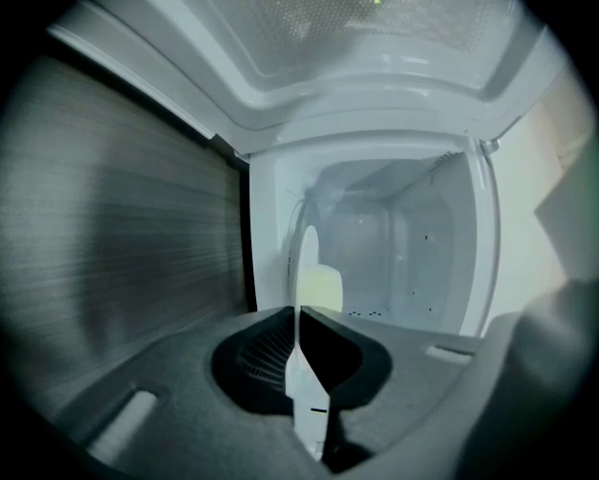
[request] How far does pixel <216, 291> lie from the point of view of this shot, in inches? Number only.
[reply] 4.3
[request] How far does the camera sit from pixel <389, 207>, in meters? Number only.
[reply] 0.312
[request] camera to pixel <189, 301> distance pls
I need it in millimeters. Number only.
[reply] 84
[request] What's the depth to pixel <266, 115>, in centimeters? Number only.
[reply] 7.6
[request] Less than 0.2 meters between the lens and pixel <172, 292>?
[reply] yes
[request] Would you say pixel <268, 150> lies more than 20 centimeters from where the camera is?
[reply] no
